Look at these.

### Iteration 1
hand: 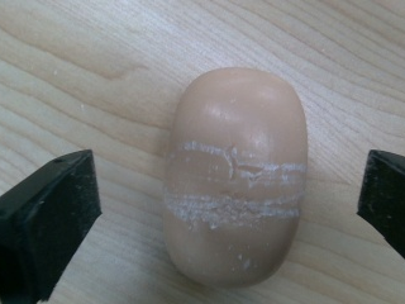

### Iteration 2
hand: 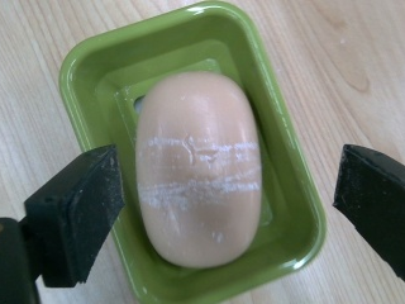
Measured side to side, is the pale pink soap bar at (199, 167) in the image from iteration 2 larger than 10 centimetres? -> No
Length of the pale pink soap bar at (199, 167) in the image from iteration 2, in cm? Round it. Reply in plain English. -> Taking its longest dimension, the pale pink soap bar at (199, 167) in the image from iteration 2 measures about 8 centimetres.
